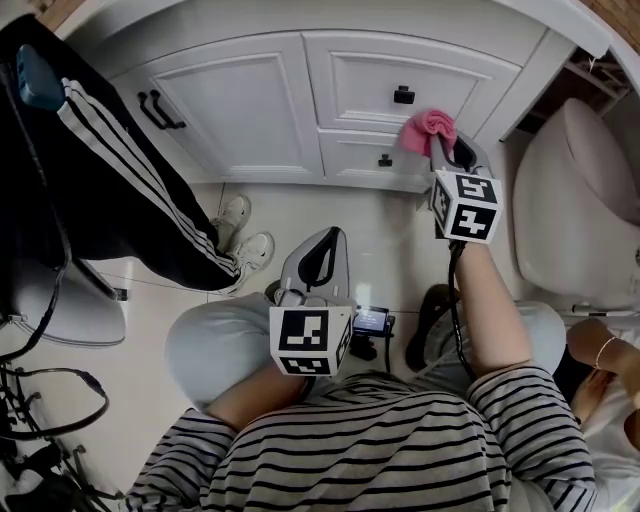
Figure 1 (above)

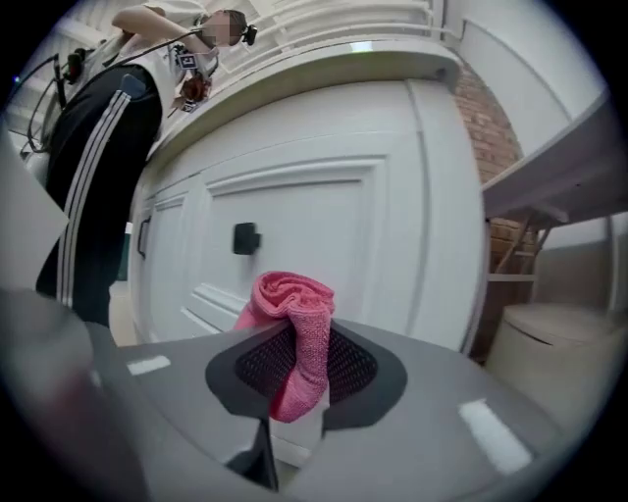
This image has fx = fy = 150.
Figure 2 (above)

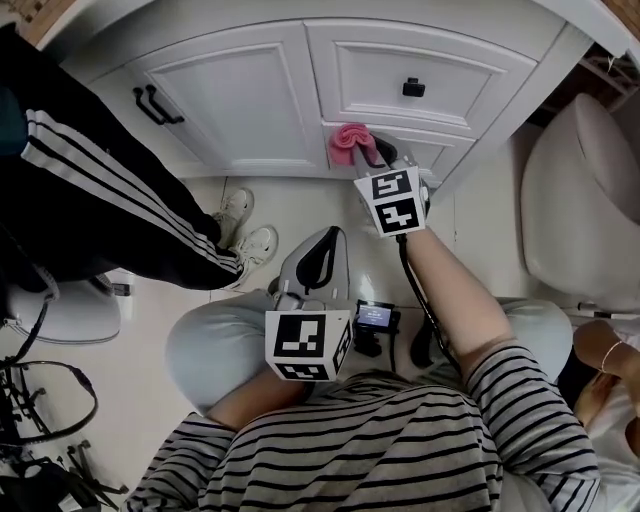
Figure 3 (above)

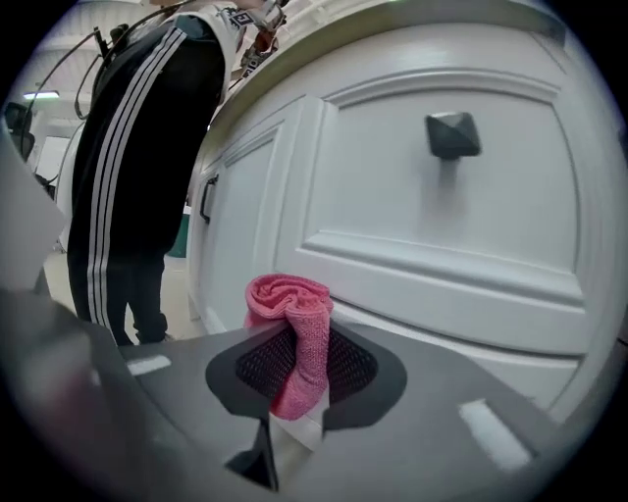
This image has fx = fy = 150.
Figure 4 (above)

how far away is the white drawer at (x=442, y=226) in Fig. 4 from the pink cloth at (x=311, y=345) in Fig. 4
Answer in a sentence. The segment joining the pink cloth at (x=311, y=345) in Fig. 4 and the white drawer at (x=442, y=226) in Fig. 4 has a length of 109 mm.
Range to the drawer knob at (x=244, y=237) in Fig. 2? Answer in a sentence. Looking through the camera, the drawer knob at (x=244, y=237) in Fig. 2 is about 131 mm away.
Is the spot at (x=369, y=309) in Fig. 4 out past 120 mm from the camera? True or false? false
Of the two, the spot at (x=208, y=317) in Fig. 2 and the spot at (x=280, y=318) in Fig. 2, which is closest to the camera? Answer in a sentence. The spot at (x=208, y=317) in Fig. 2 and the spot at (x=280, y=318) in Fig. 2 differ in depth, and the closer of them is the spot at (x=280, y=318) in Fig. 2.
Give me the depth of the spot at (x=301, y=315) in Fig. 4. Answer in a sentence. The range from the camera to the spot at (x=301, y=315) in Fig. 4 is 87 mm.
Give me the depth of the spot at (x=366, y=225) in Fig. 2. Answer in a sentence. The estimated depth of the spot at (x=366, y=225) in Fig. 2 from the camera is 110 mm.
